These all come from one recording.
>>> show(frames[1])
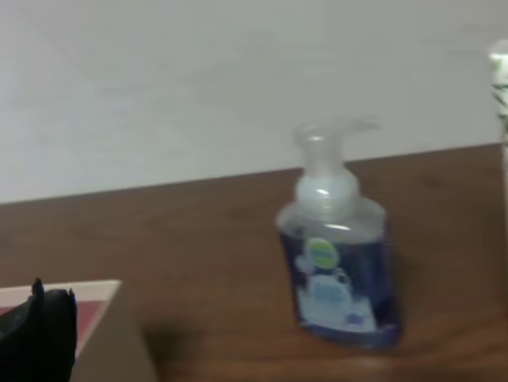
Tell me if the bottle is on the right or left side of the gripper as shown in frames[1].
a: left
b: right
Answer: b
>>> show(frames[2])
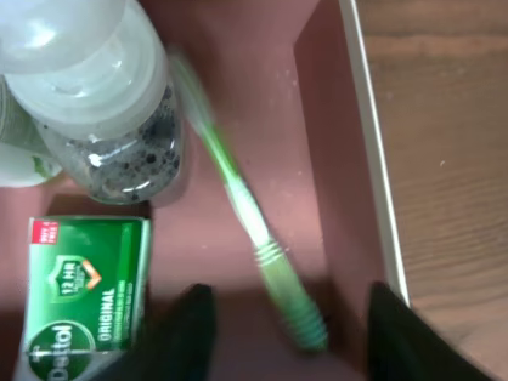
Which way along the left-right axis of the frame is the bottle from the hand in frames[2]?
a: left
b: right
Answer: a
